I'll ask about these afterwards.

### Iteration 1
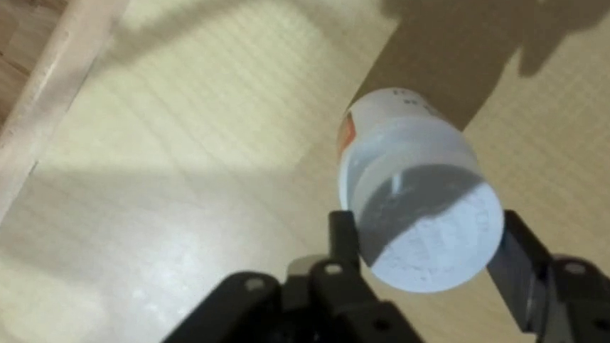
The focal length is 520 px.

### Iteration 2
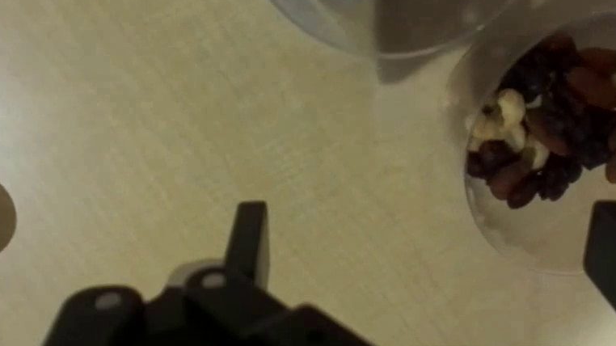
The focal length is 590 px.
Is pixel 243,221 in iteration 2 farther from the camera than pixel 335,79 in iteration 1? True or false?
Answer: false
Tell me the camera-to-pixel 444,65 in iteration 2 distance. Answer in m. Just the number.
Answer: 0.237

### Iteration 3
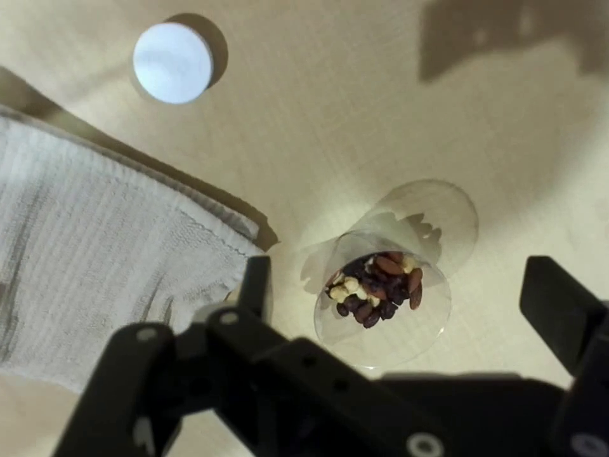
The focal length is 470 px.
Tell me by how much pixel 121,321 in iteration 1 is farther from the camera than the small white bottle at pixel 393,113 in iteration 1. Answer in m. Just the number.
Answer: 0.097
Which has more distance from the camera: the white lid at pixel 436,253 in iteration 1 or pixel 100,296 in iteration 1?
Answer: pixel 100,296 in iteration 1
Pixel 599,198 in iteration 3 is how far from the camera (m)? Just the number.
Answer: 0.352
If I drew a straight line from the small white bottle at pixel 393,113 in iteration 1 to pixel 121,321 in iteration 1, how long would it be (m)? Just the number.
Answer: 0.188
